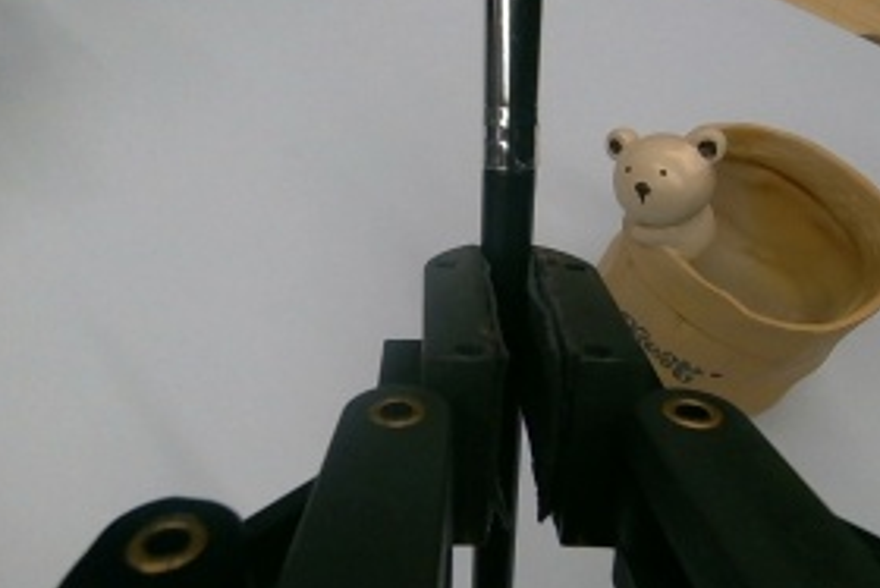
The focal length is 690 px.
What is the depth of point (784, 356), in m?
0.198
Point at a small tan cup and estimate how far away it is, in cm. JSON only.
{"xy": [768, 287], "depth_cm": 25.9}
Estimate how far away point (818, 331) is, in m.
0.181
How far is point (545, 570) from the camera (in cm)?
22.8
